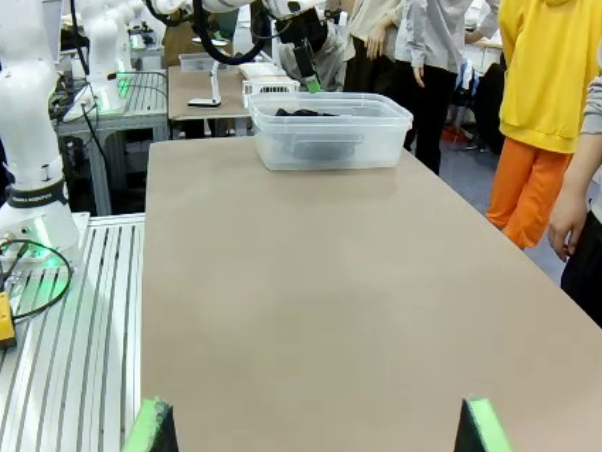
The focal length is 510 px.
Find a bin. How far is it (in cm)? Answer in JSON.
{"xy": [330, 131], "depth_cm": 97.6}
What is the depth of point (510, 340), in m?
0.606
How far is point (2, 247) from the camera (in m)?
0.896
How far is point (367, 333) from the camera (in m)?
0.611
